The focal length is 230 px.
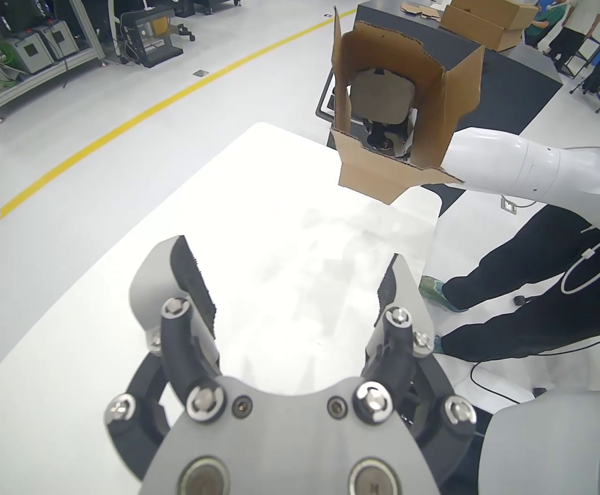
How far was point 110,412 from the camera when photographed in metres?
0.066

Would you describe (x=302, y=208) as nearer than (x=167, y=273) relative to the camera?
No

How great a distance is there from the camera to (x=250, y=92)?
6.634ft

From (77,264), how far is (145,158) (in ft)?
2.691

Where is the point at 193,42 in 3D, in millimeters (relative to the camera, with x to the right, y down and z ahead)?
(-1197, -2522, 2550)

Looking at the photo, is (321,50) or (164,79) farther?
(321,50)

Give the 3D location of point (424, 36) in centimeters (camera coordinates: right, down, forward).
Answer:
(45.9, -74.7, 71.7)

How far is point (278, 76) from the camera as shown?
2204mm

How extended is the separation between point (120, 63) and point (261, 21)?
2.084m

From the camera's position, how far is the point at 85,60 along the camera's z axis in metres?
2.002

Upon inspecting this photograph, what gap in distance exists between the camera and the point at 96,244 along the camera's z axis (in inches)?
46.07

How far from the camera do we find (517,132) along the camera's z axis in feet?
2.507

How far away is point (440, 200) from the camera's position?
58.2 centimetres

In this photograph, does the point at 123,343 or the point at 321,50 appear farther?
the point at 321,50

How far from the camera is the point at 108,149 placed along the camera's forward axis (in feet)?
5.029

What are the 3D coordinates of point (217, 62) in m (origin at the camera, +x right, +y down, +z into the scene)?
(-0.803, -2.003, 2.288)

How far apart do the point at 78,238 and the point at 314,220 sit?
1.401 meters

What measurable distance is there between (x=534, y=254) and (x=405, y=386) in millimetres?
870

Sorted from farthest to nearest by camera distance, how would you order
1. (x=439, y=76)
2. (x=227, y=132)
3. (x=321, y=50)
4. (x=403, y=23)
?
(x=321, y=50), (x=227, y=132), (x=403, y=23), (x=439, y=76)

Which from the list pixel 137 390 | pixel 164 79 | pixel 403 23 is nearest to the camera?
pixel 137 390

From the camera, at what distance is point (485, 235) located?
141.1 cm

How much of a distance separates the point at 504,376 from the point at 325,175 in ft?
4.382

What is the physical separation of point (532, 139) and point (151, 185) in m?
3.574
